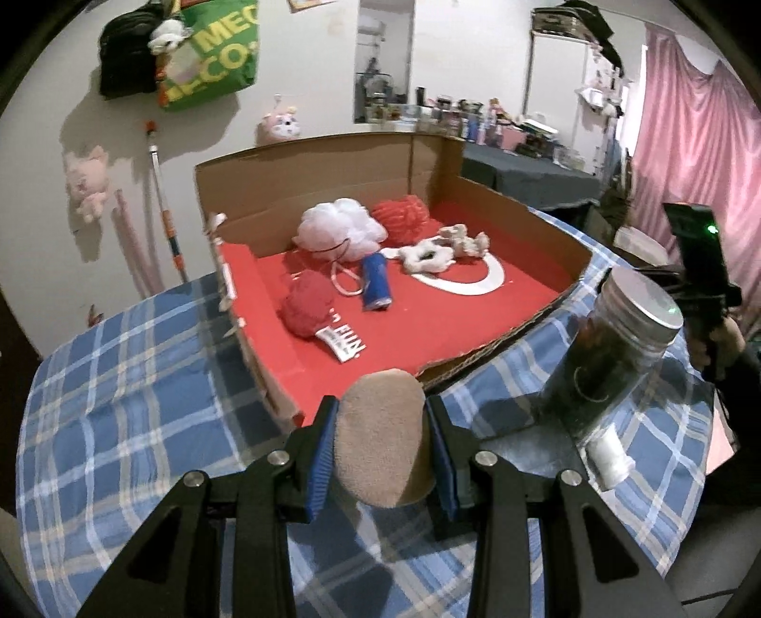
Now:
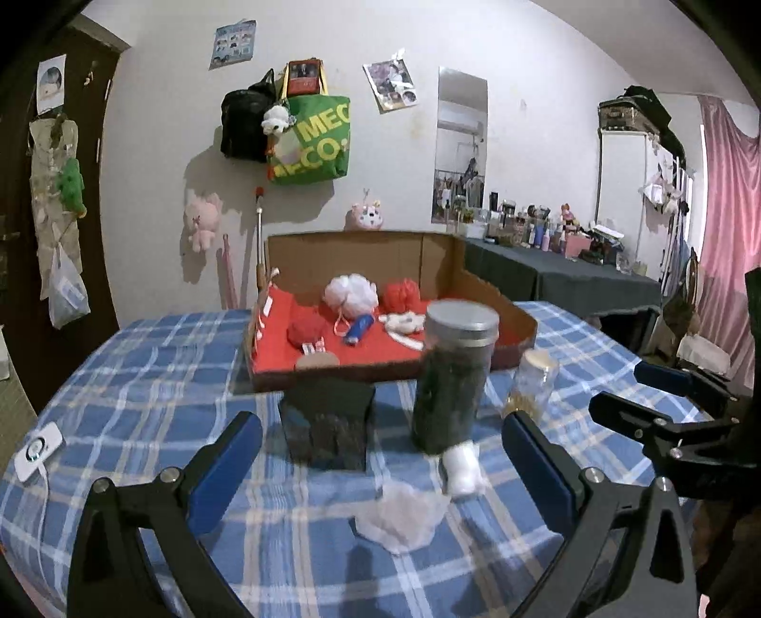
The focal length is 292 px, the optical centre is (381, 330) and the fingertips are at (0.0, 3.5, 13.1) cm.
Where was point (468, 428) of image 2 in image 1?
[615, 413]
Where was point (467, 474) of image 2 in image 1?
[617, 461]
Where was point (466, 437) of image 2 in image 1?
[610, 421]
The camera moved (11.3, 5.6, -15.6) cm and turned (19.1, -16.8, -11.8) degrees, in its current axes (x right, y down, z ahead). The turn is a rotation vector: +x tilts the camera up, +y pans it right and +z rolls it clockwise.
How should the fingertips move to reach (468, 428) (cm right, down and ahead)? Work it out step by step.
Same point in image 1: (615, 413)
Lens distortion: too large to triangulate
Depth by eye ~ 23.7 cm
Right of the camera ~ 7.6 cm
Down from the camera ~ 8.6 cm
From the fingertips = (right, down, depth) - fingertips = (7.6, 8.6, 23.7) - (0.0, 3.5, 13.1) = (7.6, 5.1, 10.6) cm
Between the fingers? no
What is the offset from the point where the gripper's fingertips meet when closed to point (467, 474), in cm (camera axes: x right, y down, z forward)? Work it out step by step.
Same point in image 1: (617, 461)
Lens distortion: too large to triangulate
Depth by eye ~ 20.3 cm
Right of the camera ~ 6.8 cm
Down from the camera ~ 11.4 cm
From the fingertips = (right, down, depth) - fingertips = (6.8, 11.4, 20.3) - (0.0, 3.5, 13.1) = (6.8, 7.9, 7.2) cm
Between the fingers? no
